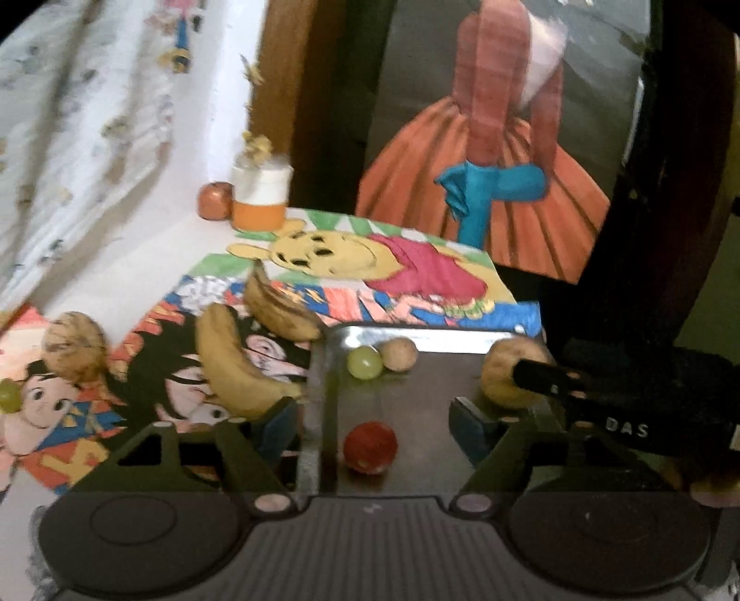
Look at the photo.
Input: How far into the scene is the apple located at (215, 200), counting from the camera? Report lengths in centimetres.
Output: Roughly 44.9 centimeters.
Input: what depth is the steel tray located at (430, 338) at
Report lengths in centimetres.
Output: Roughly 29.1 centimeters.
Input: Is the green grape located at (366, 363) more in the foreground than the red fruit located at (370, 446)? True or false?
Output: False.
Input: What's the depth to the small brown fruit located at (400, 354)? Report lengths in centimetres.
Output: Roughly 25.4 centimeters.
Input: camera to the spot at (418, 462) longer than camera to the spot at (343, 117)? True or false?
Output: False.
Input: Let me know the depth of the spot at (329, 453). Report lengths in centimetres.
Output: Roughly 18.5 centimeters.
